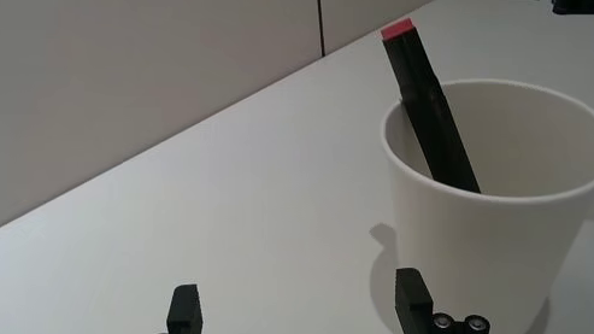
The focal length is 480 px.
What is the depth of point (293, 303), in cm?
27.3
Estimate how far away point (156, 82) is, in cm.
40.5
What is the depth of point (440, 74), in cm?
47.7
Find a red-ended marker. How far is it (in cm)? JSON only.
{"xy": [428, 111], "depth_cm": 20.6}
